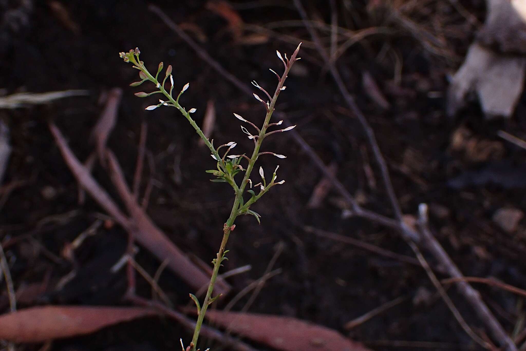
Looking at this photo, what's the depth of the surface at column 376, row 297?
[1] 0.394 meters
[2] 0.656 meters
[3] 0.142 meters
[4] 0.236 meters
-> [4]
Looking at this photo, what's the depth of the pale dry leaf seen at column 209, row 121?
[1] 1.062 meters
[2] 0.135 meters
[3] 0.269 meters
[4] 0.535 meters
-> [3]
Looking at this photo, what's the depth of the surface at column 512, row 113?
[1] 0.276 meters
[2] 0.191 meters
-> [1]
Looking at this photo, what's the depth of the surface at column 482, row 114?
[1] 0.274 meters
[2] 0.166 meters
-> [1]
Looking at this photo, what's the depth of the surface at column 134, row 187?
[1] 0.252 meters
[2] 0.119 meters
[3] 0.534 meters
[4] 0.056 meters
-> [1]
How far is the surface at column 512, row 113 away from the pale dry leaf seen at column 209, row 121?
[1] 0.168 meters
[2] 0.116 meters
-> [2]
